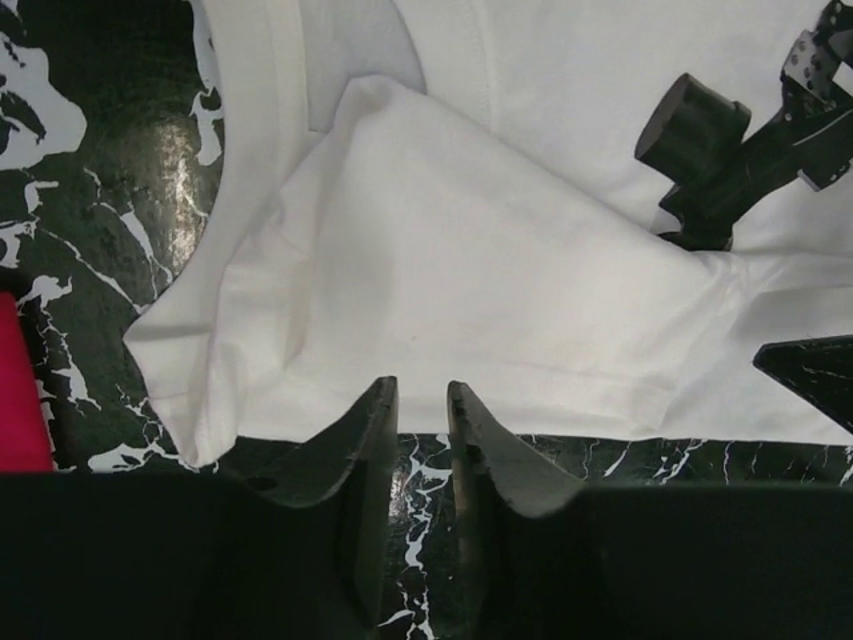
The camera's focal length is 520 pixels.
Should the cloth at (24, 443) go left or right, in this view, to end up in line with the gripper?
right

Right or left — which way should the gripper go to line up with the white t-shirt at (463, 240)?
right

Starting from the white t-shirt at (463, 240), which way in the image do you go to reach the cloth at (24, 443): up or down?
down

